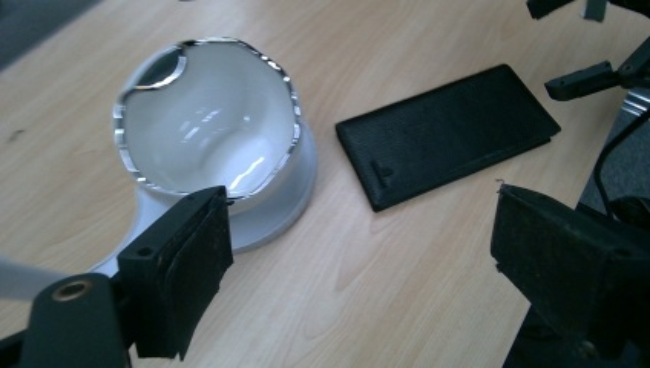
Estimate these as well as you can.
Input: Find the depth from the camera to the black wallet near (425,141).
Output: 30.4 centimetres or so.
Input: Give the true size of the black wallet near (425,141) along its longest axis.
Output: About 18.7 centimetres.
